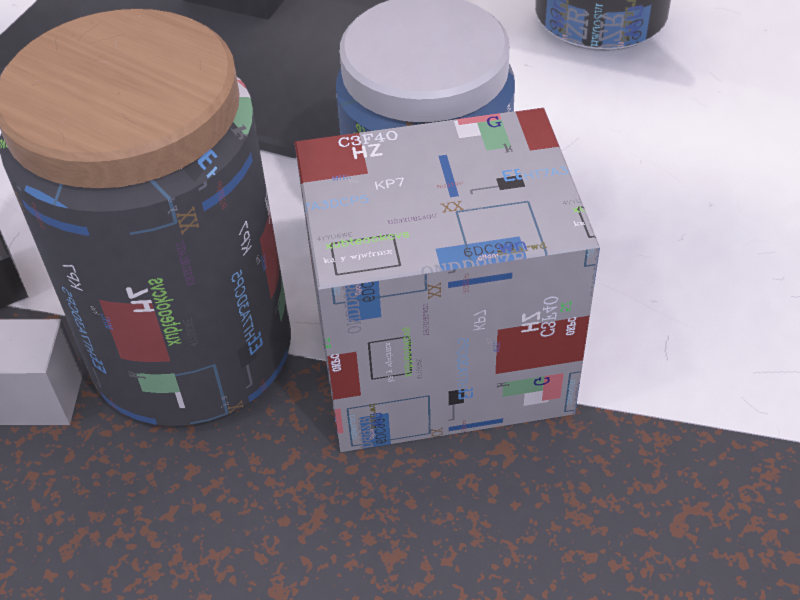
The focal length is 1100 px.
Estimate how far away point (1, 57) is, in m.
0.60
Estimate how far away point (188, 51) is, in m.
0.37
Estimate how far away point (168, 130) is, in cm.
34.3
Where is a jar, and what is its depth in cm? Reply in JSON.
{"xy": [149, 210], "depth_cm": 35.1}
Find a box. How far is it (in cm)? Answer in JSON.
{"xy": [448, 275], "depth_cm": 36.7}
